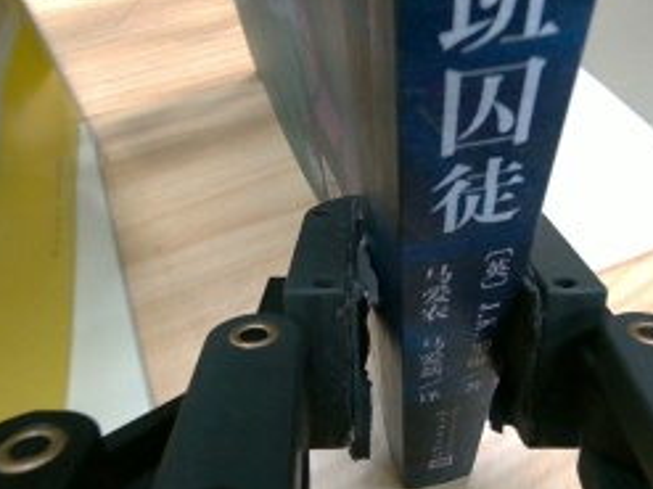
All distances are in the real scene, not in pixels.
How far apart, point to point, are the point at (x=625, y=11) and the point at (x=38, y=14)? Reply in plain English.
That's roughly 0.240 metres.
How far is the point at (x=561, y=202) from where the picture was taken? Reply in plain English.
The depth is 0.164 metres.
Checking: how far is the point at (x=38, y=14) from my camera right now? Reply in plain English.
Its depth is about 0.267 metres.
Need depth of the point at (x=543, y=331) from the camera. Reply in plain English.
The point at (x=543, y=331) sits about 0.075 metres away.
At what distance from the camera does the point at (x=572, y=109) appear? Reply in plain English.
Its depth is about 0.191 metres.
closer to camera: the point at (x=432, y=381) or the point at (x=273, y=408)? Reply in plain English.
The point at (x=273, y=408) is nearer.
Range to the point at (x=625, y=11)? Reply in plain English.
The camera is 0.177 metres from the point at (x=625, y=11).
